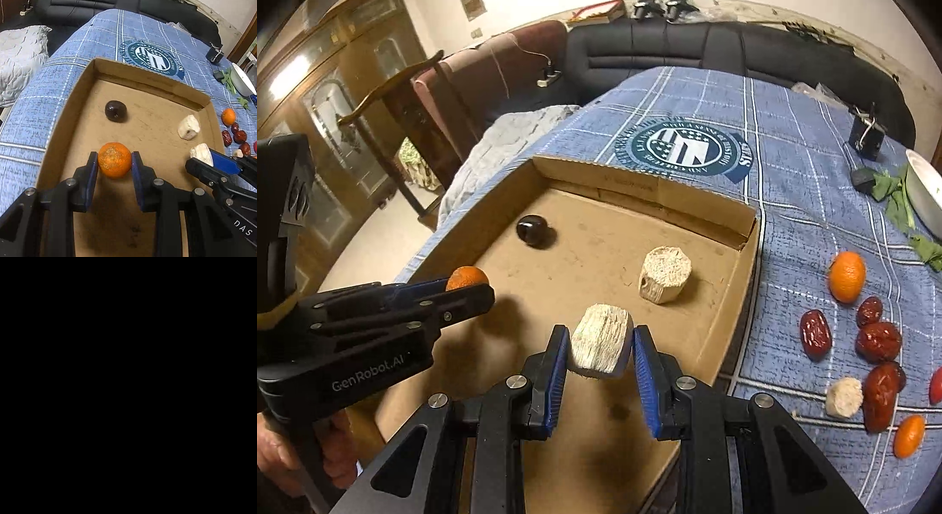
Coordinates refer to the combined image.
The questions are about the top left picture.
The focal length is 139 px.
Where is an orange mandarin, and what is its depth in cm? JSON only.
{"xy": [114, 159], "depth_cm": 10.3}
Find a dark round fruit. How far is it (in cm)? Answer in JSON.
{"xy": [115, 111], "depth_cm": 15.3}
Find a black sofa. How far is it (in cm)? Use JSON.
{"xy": [93, 2], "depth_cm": 81.7}
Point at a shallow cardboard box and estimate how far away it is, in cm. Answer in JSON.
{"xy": [71, 108], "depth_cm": 13.3}
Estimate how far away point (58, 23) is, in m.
0.912
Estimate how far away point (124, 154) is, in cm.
10.7
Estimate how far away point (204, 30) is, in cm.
85.0
